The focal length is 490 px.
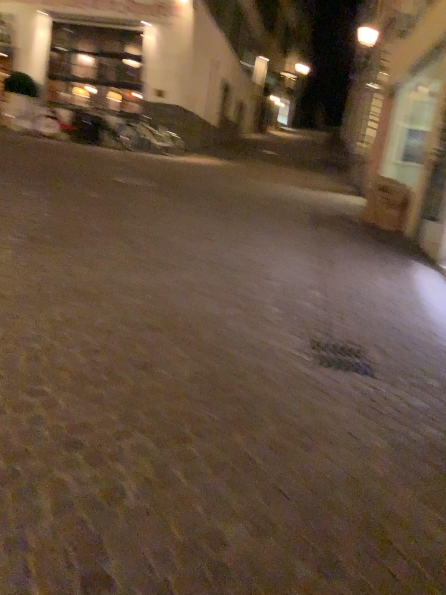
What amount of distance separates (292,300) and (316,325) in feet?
1.66

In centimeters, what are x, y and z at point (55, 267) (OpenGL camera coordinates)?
(-132, 19, -391)

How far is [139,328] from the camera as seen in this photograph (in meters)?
3.15

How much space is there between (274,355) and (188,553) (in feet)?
5.49

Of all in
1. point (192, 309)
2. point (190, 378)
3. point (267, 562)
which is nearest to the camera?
point (267, 562)

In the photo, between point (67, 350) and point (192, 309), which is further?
point (192, 309)

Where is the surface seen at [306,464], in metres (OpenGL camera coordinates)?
(0.35, -0.72, -2.04)

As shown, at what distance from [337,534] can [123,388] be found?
3.92ft

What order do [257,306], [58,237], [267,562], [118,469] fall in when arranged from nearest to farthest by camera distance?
1. [267,562]
2. [118,469]
3. [257,306]
4. [58,237]

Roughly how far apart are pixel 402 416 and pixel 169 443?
4.16 ft

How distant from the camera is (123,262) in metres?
4.32

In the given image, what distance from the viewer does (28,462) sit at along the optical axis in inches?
71.2

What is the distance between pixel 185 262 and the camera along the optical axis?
15.2ft

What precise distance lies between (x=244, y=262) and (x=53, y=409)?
308cm

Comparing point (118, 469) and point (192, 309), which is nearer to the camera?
point (118, 469)

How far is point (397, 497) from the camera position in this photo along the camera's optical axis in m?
1.94

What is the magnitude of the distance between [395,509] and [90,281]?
266 centimetres

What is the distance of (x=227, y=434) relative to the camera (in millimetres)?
2168

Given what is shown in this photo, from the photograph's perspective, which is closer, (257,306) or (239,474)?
(239,474)

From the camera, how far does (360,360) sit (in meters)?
3.26

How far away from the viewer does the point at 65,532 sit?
153 cm

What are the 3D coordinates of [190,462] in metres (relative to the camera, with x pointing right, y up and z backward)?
(-0.12, -0.67, -1.94)

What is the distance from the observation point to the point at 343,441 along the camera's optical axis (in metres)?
2.26
